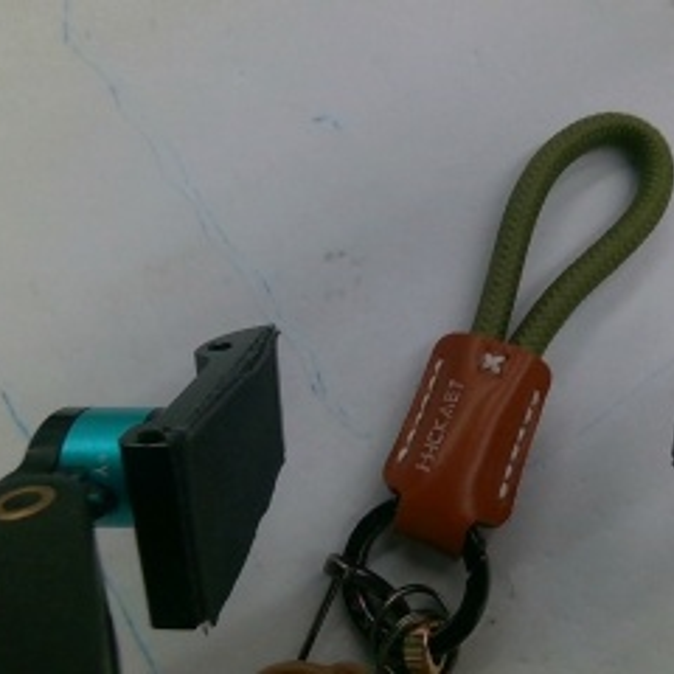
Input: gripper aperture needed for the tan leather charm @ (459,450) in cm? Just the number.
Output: 2.2
